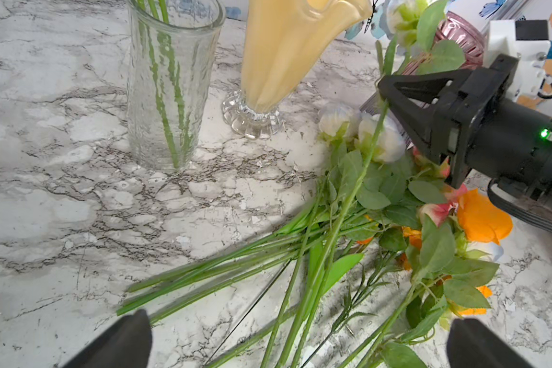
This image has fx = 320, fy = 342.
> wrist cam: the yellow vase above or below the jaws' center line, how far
6 centimetres up
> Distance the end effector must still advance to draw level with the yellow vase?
27 centimetres
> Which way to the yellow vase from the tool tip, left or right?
right
